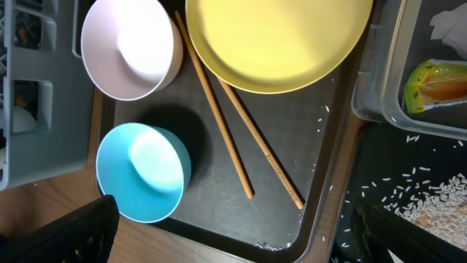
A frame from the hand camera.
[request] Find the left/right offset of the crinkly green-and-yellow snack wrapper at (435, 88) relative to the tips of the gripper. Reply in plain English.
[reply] Relative to the jaws, the side-to-side position of the crinkly green-and-yellow snack wrapper at (435, 88) is 18.1cm right.
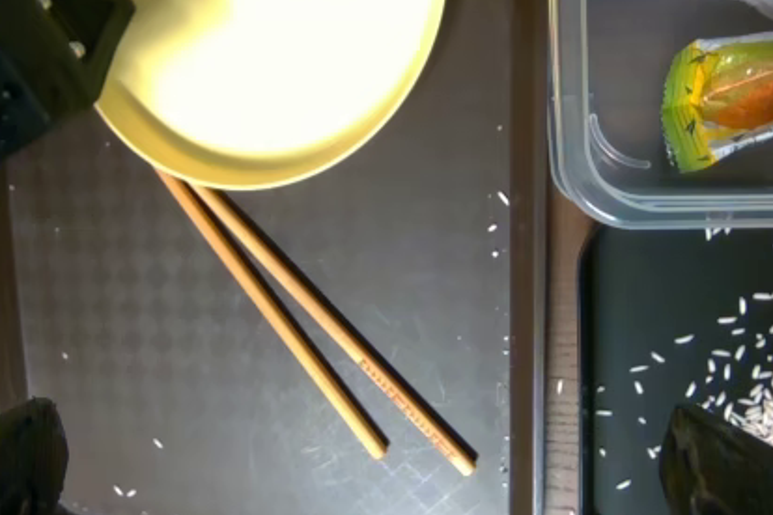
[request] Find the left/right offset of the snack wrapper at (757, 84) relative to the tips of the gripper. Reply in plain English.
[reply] Relative to the jaws, the side-to-side position of the snack wrapper at (757, 84) is 14.5cm right.
